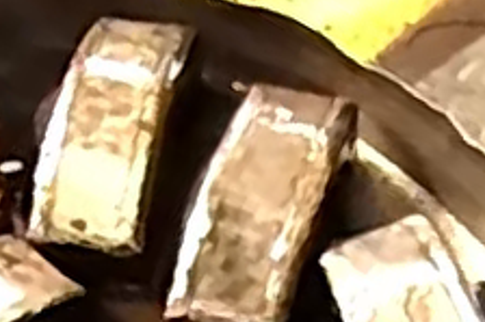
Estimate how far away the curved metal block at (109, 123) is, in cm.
65.0
